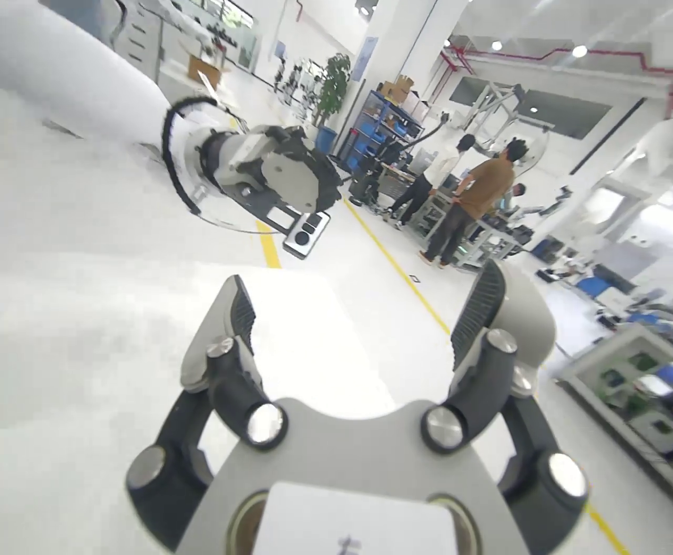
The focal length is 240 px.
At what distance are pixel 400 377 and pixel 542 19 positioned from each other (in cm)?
655.1

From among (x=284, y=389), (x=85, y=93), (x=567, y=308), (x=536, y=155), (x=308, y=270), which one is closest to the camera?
(x=85, y=93)

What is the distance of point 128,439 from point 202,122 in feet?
1.172

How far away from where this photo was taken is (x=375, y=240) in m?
3.010

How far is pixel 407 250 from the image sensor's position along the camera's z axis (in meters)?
3.344

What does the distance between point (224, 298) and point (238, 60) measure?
7.525 m

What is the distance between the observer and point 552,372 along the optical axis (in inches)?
99.28

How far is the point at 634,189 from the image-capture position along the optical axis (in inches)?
173.79

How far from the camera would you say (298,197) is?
19.3 cm

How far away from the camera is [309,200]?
195mm

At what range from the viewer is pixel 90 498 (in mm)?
218

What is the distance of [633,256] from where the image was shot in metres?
4.453

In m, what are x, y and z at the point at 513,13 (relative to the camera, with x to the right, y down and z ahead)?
(2.991, -4.686, 4.450)

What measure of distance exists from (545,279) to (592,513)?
496.2 centimetres

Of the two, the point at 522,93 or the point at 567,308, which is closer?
the point at 522,93

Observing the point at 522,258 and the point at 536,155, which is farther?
the point at 522,258

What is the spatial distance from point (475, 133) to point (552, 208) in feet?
5.658

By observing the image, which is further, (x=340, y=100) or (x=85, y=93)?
(x=340, y=100)

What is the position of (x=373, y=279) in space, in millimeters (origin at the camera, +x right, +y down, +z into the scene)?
(159, 187, 2237)

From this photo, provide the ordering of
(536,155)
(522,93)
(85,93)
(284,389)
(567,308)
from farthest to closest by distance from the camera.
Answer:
(567,308) > (536,155) > (522,93) > (284,389) > (85,93)

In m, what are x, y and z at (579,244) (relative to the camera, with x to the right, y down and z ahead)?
(4.716, -0.317, 4.977)

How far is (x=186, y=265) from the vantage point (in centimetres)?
47.5

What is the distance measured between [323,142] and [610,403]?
18.770 ft
